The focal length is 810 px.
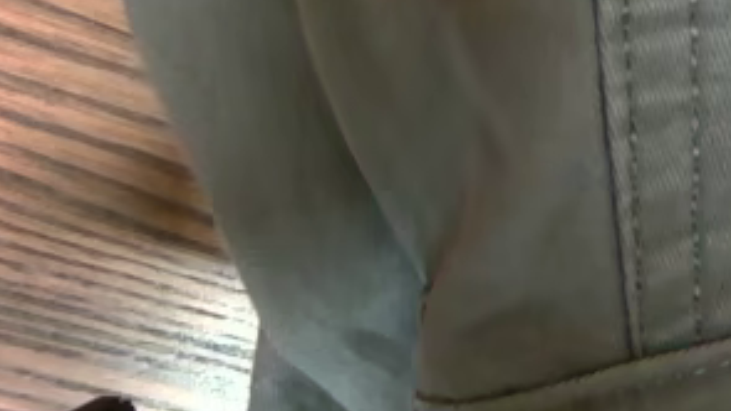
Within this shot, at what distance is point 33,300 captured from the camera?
5.12 inches

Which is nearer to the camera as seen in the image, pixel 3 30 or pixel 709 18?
pixel 709 18

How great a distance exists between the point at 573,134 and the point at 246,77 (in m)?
0.045

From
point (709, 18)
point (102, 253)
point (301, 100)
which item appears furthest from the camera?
point (102, 253)

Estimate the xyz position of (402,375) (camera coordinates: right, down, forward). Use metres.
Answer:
(0.005, 0.023, 0.112)

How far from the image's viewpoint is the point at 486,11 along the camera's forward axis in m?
0.080

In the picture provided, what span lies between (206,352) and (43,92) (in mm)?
44

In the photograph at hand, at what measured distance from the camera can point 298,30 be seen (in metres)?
0.101

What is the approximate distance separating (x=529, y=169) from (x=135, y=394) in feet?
0.260

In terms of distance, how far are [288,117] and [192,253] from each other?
31mm

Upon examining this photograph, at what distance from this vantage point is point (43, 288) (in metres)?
0.129

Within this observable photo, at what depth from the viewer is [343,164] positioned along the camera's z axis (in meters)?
0.104

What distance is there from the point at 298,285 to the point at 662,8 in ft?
0.196

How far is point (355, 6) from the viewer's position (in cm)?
8.9

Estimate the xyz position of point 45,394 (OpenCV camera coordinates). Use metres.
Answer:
(-0.047, 0.028, 0.135)

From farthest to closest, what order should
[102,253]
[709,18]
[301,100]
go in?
[102,253] → [301,100] → [709,18]

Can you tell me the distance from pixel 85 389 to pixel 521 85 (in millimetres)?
88

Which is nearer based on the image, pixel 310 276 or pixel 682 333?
pixel 682 333

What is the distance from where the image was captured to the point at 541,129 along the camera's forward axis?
8.2 cm

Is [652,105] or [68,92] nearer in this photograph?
[652,105]

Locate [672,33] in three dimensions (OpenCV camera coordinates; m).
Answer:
(0.031, -0.017, 0.076)

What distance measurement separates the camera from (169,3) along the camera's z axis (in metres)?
0.106

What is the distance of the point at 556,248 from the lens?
8.5cm
